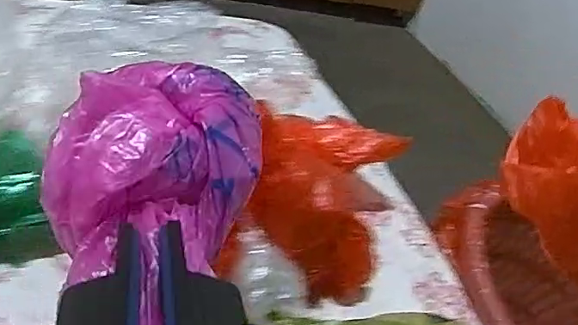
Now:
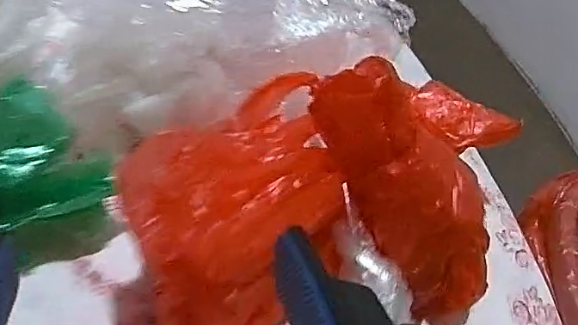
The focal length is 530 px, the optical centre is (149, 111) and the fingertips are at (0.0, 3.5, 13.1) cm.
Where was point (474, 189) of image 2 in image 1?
[370, 197]
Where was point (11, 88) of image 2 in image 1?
[5, 136]
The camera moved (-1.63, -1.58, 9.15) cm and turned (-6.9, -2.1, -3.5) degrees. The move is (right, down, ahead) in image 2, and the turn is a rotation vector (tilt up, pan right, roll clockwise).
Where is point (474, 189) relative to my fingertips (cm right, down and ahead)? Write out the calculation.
Match in image 1: (370, 197)
Lens distortion: too large to triangulate
Estimated depth: about 18.1 cm
Right of the camera: about 12.9 cm
Down from the camera: about 3.1 cm
From the fingertips = (right, down, depth) - fingertips = (12.9, 3.1, 18.1) - (0.0, 3.5, 13.1) = (12.9, -0.4, 5.0) cm
Would the fingertips close on that exact spot? no
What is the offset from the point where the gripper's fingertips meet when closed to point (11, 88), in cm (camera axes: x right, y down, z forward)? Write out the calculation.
Match in image 1: (5, 136)
Lens distortion: small
With the camera's turn undone = (5, 136) rotated by (6.9, 2.1, 3.5) degrees = (26, 64)
Parallax in y = 64 - 88 = -24 px
Pixels from centre = 64 - 111 = -47 px
Depth = (focal length * move down - pixels from centre * move ahead) / parallax = (530 * (-1.58) - (-47) * 9.15) / (-24) = (-837.4 - (-430.05)) / (-24) = -407.35 / (-24) = 17.0 cm
Right of the camera = (x - centre x) * depth / focal length = (11 - 149) * 17.0 / 530 = -4.4 cm
Down from the camera = (y - centre y) * depth / focal length = (88 - 111) * 17.0 / 530 = -0.7 cm
From the fingertips = (right, down, depth) - fingertips = (-4.4, -0.7, 17.0) - (0.0, 3.5, 13.1) = (-4.4, -4.2, 3.9) cm
Would the fingertips close on that exact spot? no
